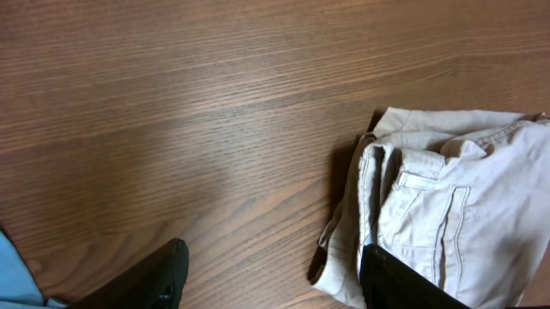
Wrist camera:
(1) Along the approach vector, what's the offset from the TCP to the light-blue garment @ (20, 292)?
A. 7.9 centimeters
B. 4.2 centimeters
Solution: A. 7.9 centimeters
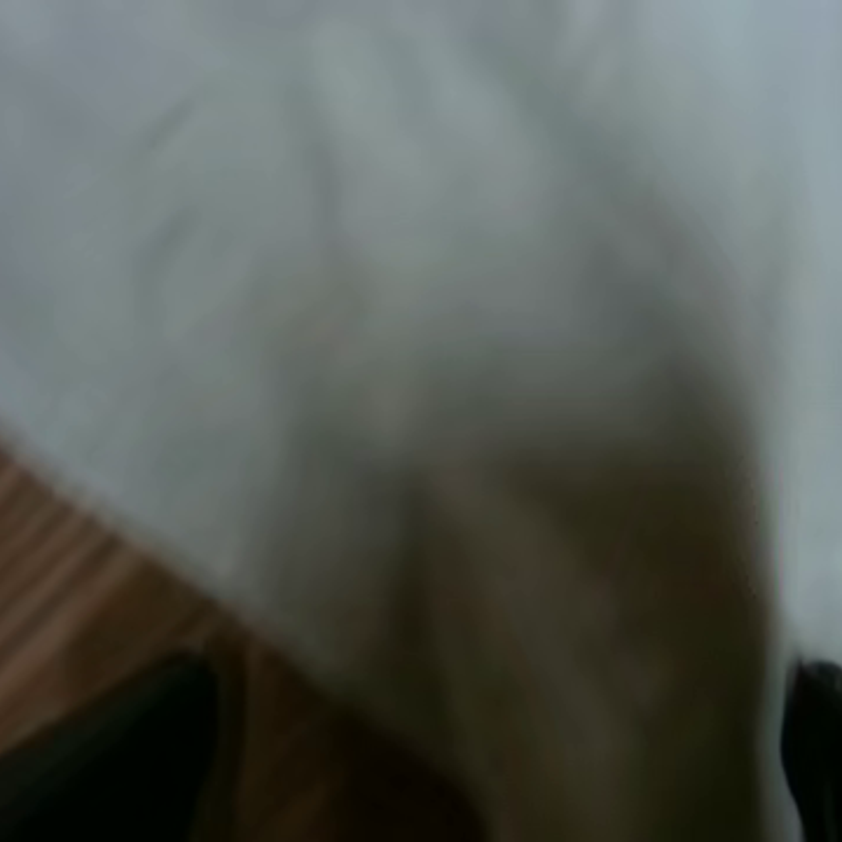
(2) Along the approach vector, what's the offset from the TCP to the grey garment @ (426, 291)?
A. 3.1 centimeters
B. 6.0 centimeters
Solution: A. 3.1 centimeters
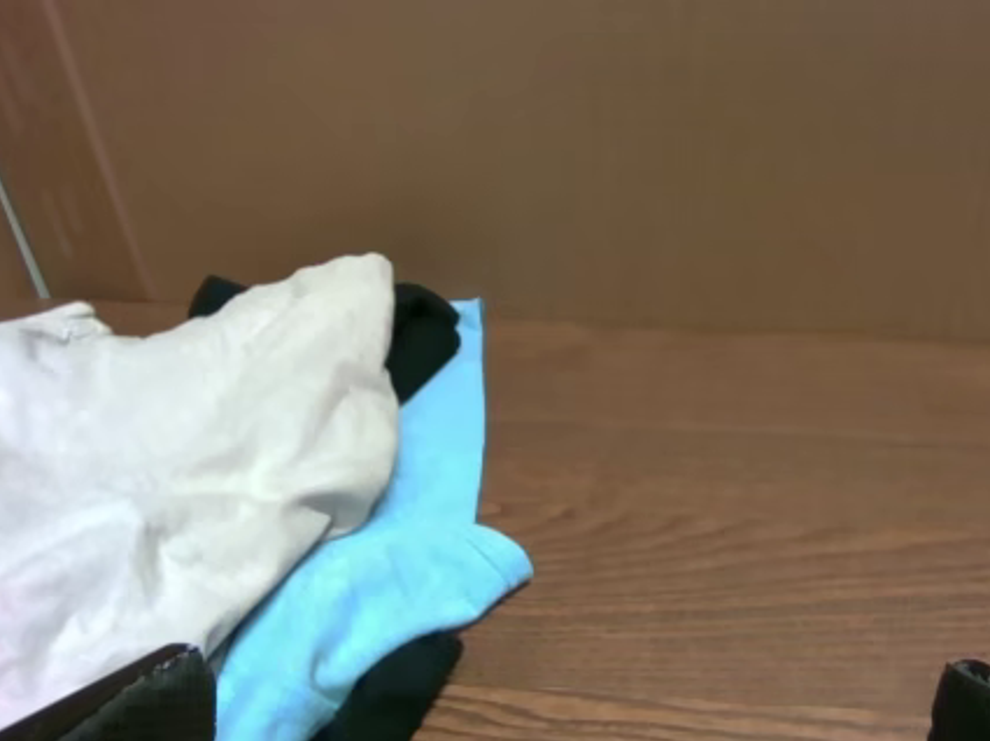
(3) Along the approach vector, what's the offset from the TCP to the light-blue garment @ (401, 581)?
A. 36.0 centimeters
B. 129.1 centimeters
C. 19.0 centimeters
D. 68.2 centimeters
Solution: C. 19.0 centimeters
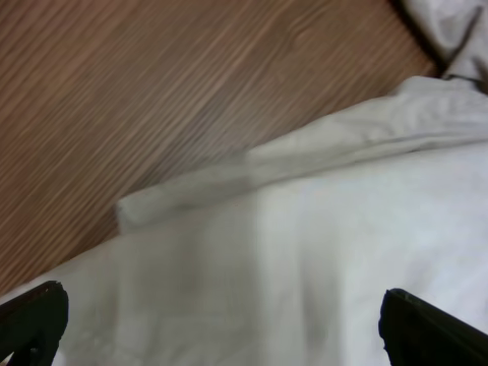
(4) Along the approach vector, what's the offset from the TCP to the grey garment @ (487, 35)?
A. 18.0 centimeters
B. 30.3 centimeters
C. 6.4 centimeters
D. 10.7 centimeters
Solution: A. 18.0 centimeters
